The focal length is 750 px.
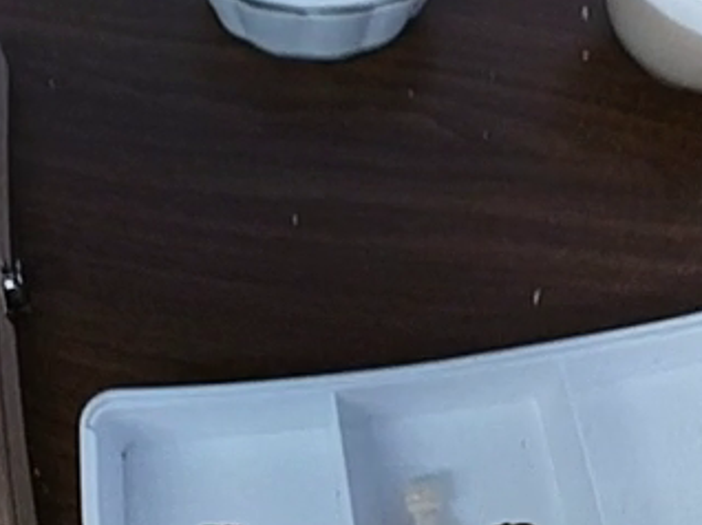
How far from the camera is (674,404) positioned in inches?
11.04

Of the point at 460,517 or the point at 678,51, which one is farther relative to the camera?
the point at 678,51

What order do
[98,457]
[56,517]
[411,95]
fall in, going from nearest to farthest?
1. [98,457]
2. [56,517]
3. [411,95]

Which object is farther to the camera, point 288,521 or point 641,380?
point 641,380

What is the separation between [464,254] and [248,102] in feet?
0.416

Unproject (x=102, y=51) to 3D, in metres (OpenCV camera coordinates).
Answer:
(-0.130, -0.107, 0.363)

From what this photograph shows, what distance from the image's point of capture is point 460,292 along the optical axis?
30.7 cm

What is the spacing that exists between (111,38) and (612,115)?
26.4 centimetres

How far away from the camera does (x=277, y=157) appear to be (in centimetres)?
33.5

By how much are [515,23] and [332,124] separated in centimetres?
12.7

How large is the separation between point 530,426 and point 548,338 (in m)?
0.041

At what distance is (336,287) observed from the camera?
305mm

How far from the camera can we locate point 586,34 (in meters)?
0.389

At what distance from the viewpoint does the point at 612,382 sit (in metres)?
0.280

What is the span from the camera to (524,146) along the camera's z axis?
34.6 centimetres

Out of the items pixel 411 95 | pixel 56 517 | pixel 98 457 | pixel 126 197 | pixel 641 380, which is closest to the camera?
pixel 98 457

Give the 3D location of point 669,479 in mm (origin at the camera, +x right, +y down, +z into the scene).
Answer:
(122, 87, 265)

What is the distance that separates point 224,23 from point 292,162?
0.297 ft

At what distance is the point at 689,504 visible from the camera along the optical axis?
0.260m

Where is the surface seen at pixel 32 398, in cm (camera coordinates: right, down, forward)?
(-12.3, 5.5, 27.2)

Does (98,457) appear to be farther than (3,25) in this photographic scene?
No

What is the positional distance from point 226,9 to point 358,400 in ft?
0.665

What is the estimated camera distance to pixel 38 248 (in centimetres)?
30.5
